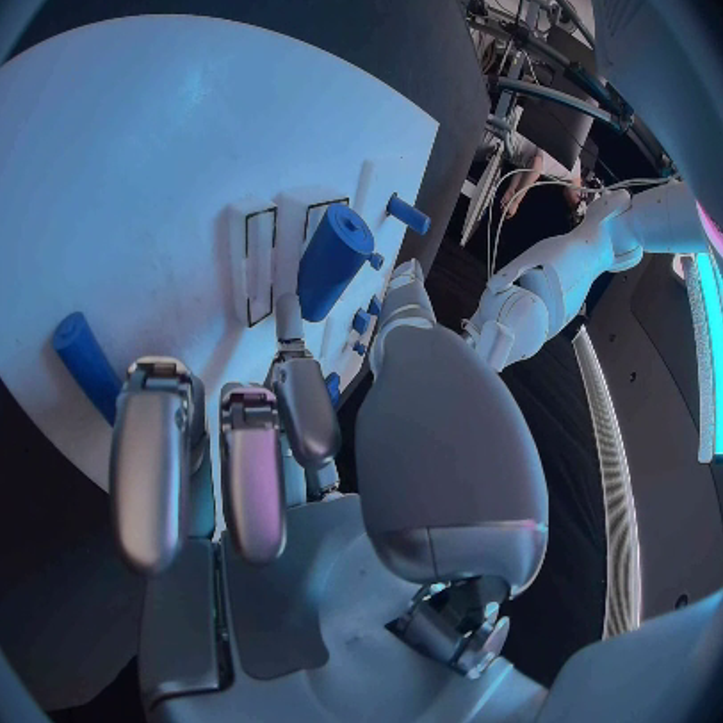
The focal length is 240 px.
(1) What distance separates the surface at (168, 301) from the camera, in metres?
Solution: 0.083 metres
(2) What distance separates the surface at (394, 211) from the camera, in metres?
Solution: 0.211 metres
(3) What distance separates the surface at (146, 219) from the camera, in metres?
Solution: 0.059 metres
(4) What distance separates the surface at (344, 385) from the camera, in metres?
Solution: 0.452 metres
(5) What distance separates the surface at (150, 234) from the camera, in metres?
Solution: 0.063 metres
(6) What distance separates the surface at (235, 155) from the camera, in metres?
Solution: 0.078 metres
